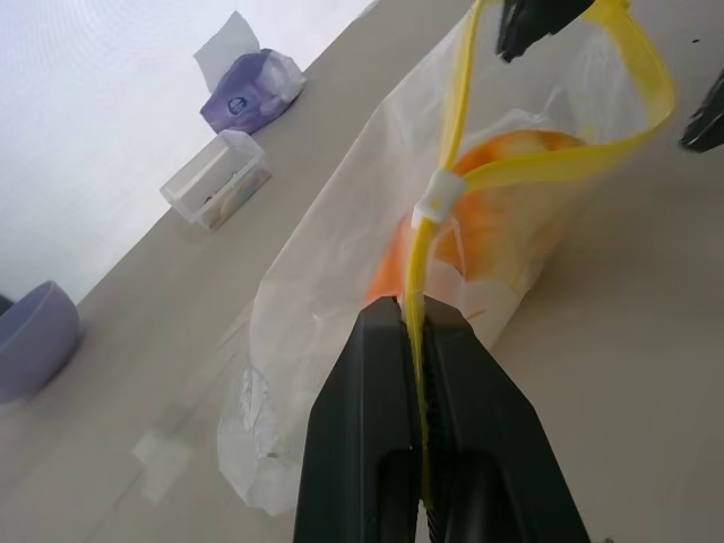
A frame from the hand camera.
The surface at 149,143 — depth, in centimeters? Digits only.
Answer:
80.1
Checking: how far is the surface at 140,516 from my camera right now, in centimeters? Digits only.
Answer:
23.2
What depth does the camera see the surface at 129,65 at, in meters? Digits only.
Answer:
0.732
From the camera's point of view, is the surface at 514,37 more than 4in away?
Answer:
Yes
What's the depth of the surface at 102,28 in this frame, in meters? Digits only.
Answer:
0.699
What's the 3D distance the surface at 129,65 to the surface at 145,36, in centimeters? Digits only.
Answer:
5.3
